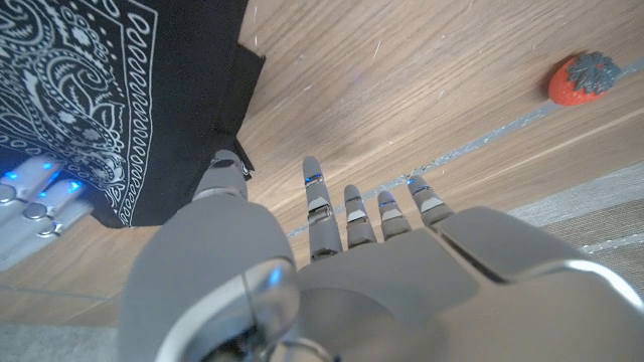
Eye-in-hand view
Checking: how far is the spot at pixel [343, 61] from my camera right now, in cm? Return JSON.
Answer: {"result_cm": 18.7}
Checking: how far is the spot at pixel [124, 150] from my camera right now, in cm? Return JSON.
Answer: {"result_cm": 17.3}
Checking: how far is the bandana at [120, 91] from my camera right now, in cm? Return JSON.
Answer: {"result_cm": 14.3}
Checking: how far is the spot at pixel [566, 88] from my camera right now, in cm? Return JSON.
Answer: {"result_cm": 21.1}
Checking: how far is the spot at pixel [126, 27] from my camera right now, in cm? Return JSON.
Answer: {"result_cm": 12.0}
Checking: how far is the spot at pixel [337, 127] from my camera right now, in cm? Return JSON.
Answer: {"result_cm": 23.6}
